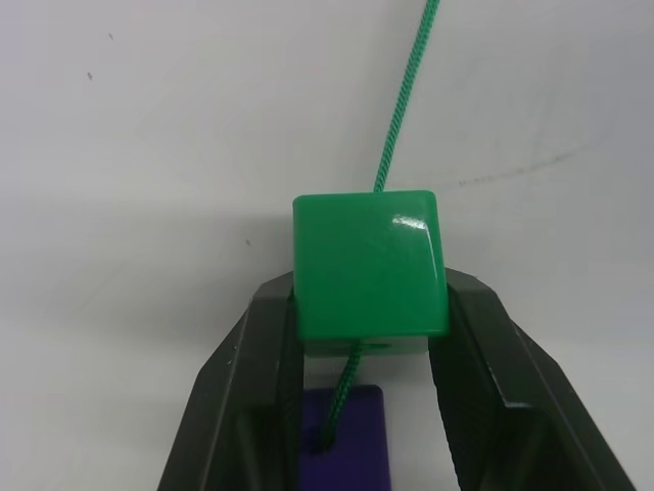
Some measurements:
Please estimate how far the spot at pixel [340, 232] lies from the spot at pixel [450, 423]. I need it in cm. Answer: Straight line: 4.3 centimetres.
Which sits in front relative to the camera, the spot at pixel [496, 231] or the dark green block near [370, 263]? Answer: Looks like the dark green block near [370, 263].
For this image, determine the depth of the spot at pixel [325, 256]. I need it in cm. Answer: It's roughly 7.8 centimetres from the lens.
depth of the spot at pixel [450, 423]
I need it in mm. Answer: 79 millimetres or so.
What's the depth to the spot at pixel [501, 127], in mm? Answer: It's 113 millimetres away.
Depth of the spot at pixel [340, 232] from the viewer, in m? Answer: Looks like 0.078 metres.
